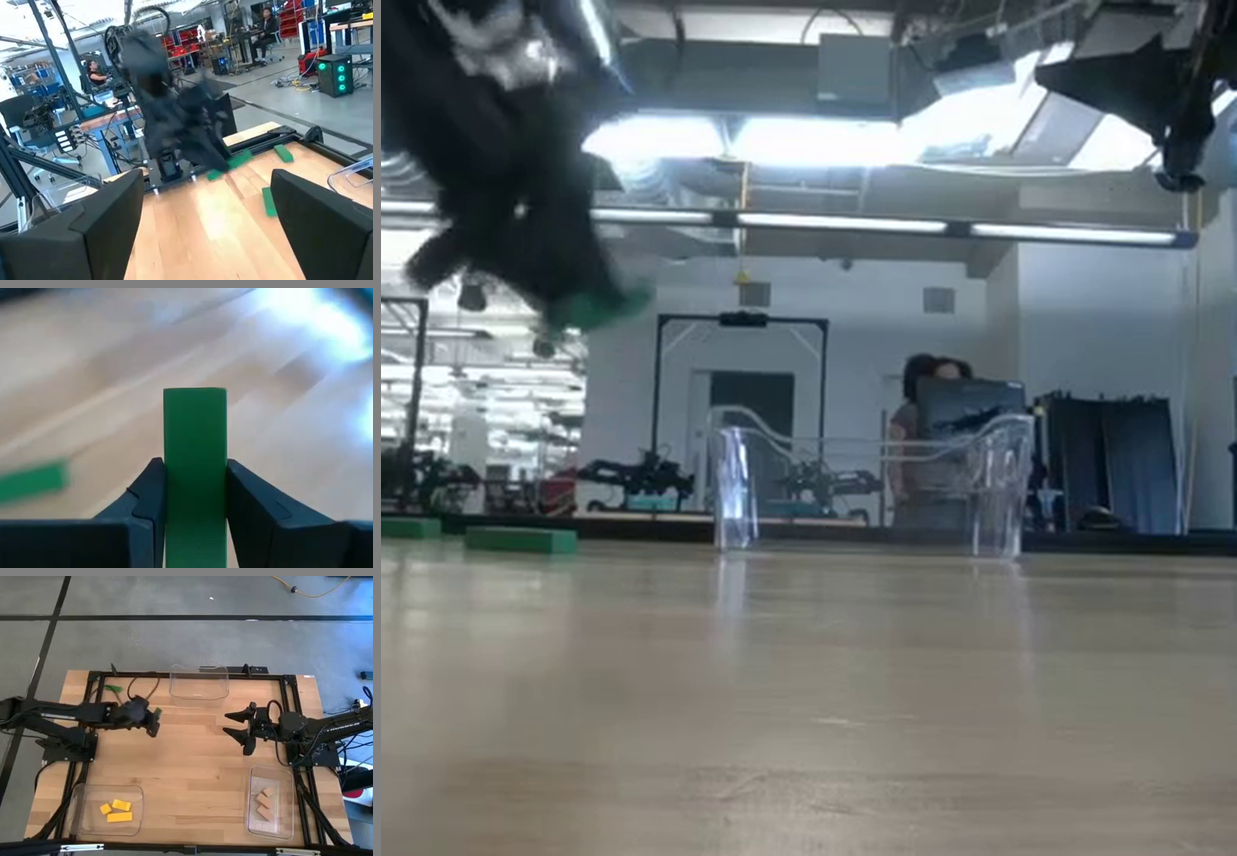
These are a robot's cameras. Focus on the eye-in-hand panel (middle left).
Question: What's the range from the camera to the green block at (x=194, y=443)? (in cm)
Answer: 9.8

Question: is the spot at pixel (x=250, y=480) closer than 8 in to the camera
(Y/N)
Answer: Y.

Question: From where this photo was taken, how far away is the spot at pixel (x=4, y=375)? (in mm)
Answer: 239

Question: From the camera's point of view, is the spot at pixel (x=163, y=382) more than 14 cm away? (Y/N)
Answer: Y.

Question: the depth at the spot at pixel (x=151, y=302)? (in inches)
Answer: 13.5

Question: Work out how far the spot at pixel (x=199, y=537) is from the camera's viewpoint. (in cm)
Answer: 9.7

